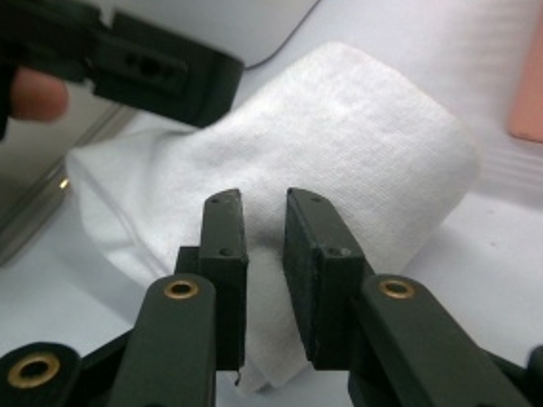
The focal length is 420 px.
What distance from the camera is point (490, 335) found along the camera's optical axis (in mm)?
121

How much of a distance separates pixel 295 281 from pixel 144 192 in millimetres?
44

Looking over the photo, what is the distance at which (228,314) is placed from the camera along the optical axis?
0.07 m

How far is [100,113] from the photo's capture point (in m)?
0.21

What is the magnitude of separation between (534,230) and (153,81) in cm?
12.6

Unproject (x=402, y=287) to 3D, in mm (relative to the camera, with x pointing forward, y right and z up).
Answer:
(72, 22, -14)

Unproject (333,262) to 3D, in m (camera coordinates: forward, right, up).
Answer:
(0.071, 0.010, -0.010)

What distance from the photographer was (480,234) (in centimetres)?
14.2

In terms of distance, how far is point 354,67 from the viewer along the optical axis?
10.5cm

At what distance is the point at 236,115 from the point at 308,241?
0.145 ft

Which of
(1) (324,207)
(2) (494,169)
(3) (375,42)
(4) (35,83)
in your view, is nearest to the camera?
(1) (324,207)

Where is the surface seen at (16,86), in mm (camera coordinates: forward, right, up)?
(115, -75, 34)

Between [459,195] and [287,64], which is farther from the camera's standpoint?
[287,64]

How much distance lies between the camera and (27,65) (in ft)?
0.29

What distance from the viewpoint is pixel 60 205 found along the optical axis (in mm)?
173

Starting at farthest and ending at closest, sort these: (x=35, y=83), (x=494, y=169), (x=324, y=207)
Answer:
(x=494, y=169), (x=35, y=83), (x=324, y=207)

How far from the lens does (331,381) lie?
11.7cm

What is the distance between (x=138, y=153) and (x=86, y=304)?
0.214 ft

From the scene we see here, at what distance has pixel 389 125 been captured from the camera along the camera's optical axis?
10.1 centimetres

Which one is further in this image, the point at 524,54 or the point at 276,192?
the point at 524,54

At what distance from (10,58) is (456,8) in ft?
0.75

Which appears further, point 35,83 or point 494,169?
point 494,169
